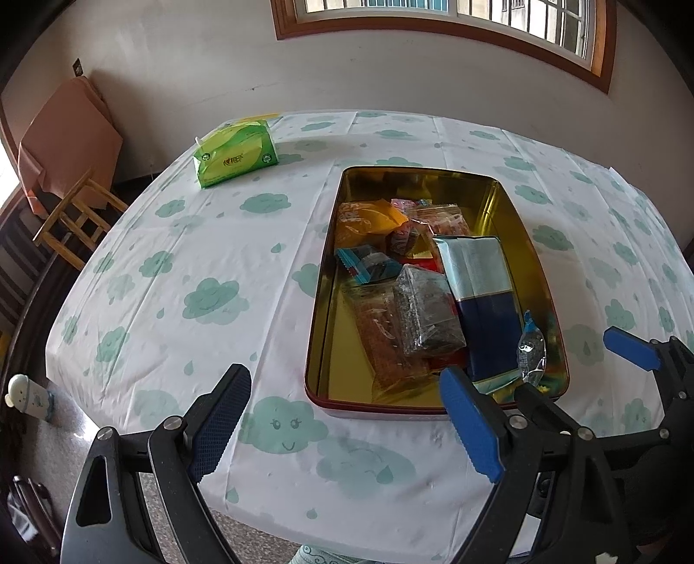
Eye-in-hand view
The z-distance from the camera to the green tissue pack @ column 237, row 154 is three hundred forty-three millimetres.
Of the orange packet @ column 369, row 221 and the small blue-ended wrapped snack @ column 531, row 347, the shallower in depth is the small blue-ended wrapped snack.
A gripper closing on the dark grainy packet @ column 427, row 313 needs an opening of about forty millimetres.
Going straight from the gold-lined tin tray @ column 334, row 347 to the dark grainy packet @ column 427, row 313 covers eighty millimetres.
